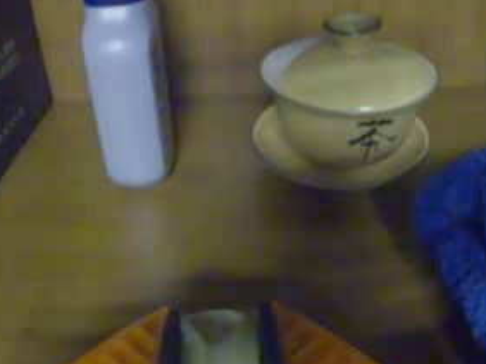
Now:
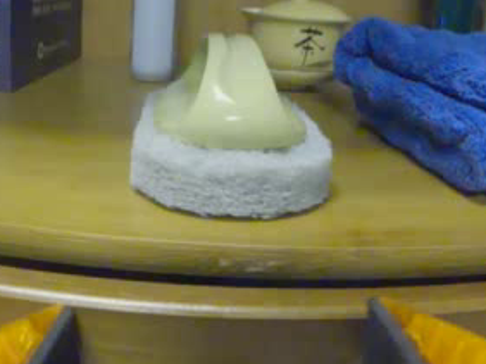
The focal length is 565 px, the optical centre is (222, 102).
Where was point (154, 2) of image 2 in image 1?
[121, 89]
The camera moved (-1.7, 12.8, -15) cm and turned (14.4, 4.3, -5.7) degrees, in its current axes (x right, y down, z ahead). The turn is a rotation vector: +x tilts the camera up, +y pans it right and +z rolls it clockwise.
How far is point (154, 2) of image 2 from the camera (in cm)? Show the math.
In image 1: (121, 89)
Lens distortion: too large to triangulate
Depth ~ 38.0 cm
